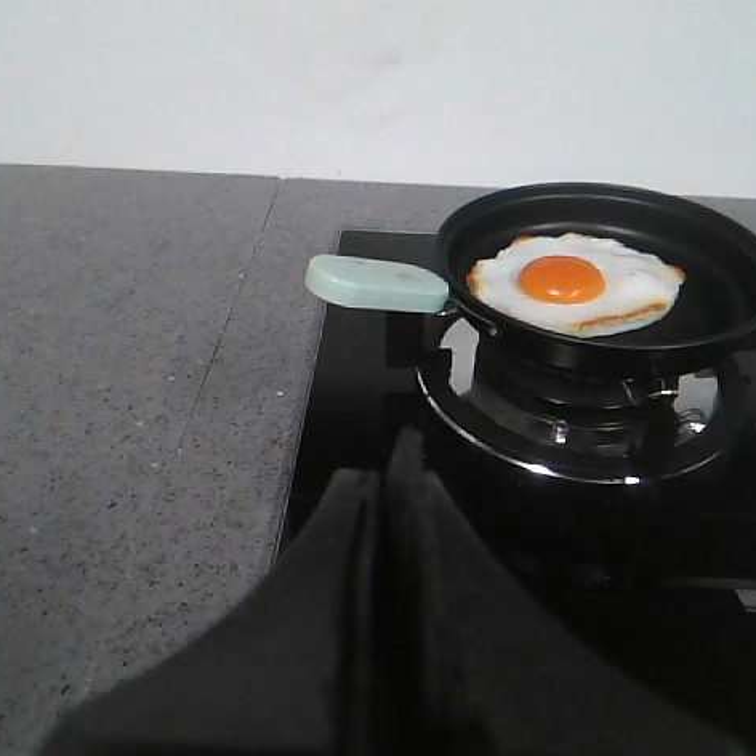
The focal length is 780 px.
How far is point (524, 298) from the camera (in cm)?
38.7
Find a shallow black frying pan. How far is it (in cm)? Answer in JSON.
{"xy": [724, 308], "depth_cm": 39.0}
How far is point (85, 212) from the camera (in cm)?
60.5
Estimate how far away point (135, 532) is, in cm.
34.9
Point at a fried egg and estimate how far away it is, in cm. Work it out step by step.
Pixel: (572, 284)
Edge pixels: (473, 268), (675, 300)
Size in pixels = sqrt((675 - 473)**2 + (300 - 268)**2) = 205 px
Physical size ~ 10.1 cm
Depth = focal length * physical size / size in pixels = 780 * 10.1 / 205 = 38.4 cm
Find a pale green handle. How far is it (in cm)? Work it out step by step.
Pixel: (348, 281)
Edge pixels: (305, 276), (448, 292)
Size in pixels = sqrt((448 - 305)**2 + (292 - 276)**2) = 144 px
Physical size ~ 6.1 cm
Depth = focal length * physical size / size in pixels = 780 * 6.1 / 144 = 33.0 cm
